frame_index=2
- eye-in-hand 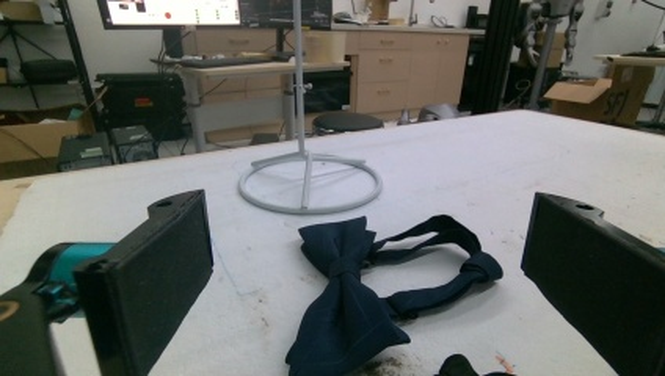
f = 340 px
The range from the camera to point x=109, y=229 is ten inches.
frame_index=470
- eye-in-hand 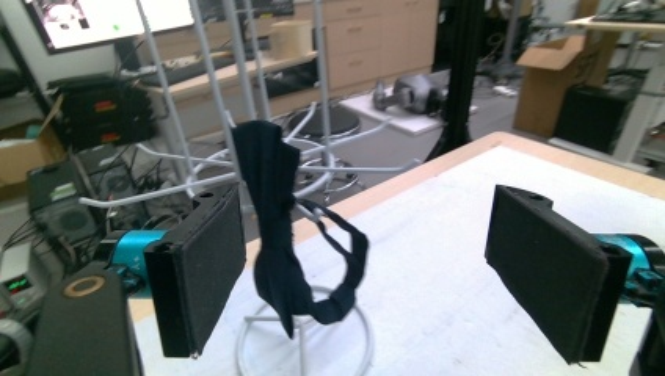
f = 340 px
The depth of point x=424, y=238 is eighteen inches.
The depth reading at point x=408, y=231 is nineteen inches.
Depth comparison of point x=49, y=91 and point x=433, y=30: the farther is point x=433, y=30.
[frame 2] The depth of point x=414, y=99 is one hundred twenty-nine inches.
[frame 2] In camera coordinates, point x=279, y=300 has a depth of seven inches.
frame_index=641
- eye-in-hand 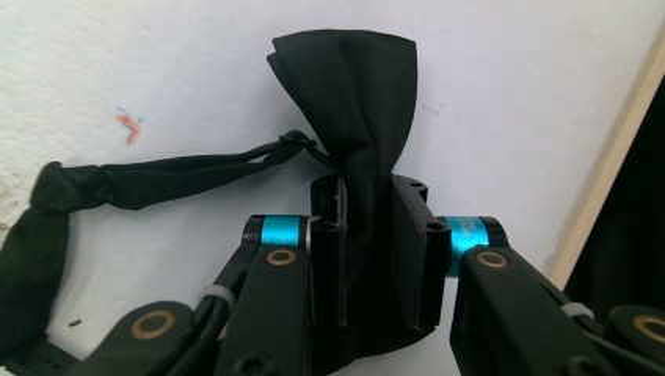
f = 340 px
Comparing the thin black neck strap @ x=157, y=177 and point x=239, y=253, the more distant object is the thin black neck strap @ x=157, y=177.
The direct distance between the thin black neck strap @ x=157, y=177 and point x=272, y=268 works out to two inches.
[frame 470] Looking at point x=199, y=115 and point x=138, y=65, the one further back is point x=199, y=115.
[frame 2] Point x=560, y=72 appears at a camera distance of one hundred thirty-six inches.
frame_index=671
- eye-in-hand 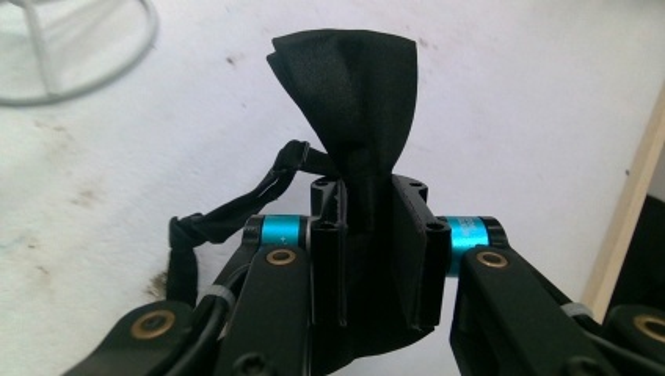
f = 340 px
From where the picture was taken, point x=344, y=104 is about three inches away.
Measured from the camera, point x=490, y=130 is nine inches away.
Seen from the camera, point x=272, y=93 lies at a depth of nine inches.
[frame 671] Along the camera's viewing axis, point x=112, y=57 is nine inches out.
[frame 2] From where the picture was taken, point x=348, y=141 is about eighteen inches away.
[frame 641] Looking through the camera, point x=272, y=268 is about three inches away.
